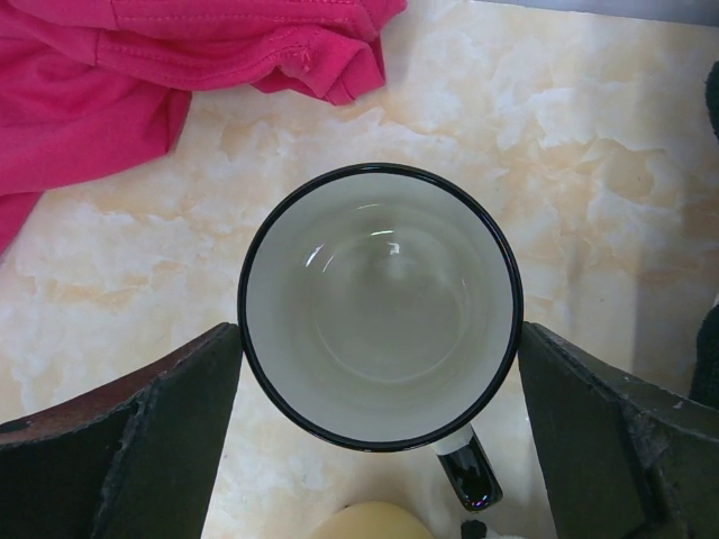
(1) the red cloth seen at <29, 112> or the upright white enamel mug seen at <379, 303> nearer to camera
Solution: The nearer one is the upright white enamel mug.
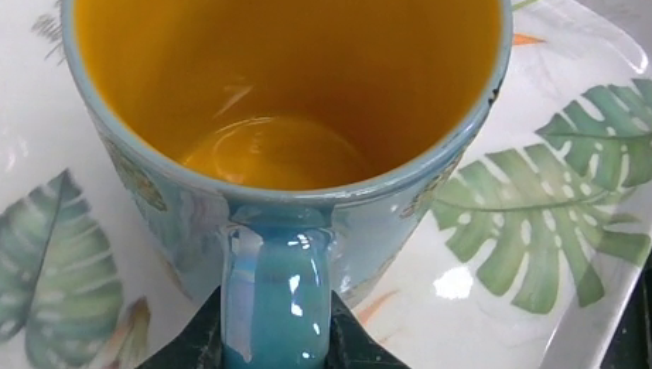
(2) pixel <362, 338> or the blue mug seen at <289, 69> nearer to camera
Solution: The nearer one is pixel <362, 338>.
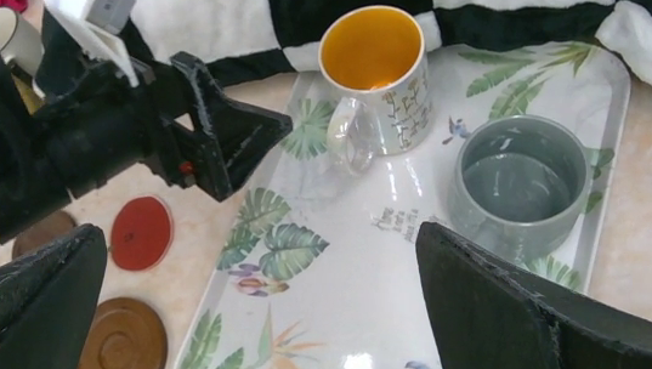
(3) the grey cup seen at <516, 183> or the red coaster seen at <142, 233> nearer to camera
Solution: The nearer one is the grey cup.
